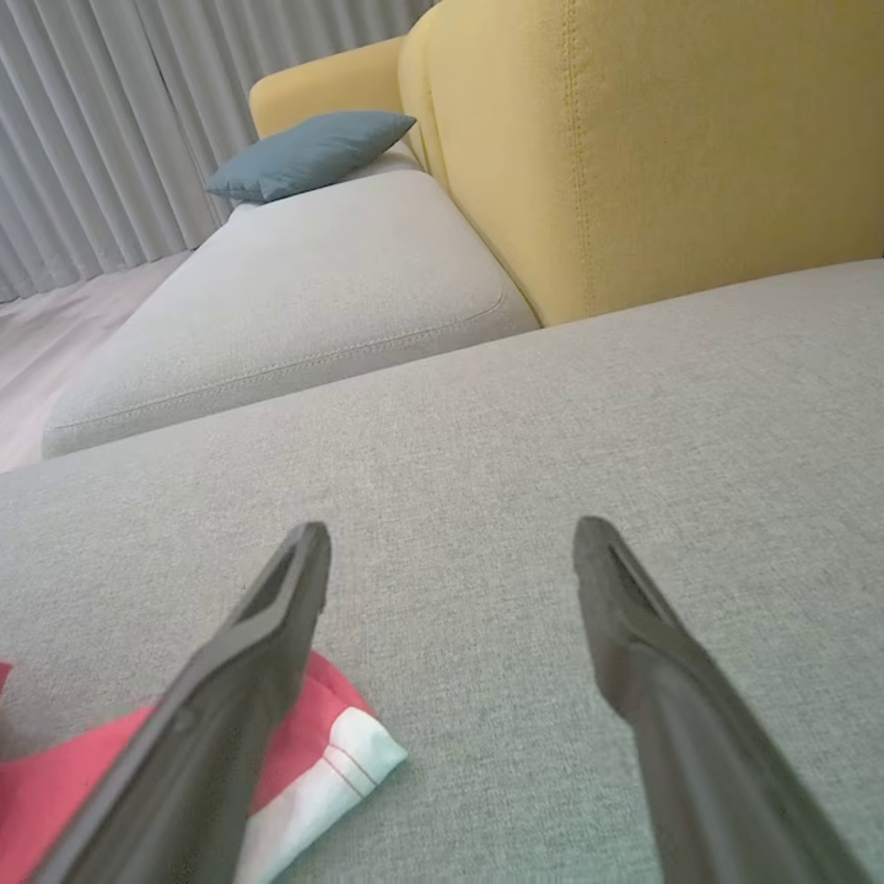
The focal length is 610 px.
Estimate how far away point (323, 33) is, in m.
3.03
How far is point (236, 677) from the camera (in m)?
0.07
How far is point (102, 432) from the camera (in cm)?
61.6
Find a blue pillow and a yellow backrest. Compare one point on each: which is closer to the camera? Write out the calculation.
Blue pillow: at (302, 157), depth ≈ 151.3 cm
Yellow backrest: at (657, 139), depth ≈ 47.2 cm
Compare the depths: 47.2 < 151.3
Closer: yellow backrest
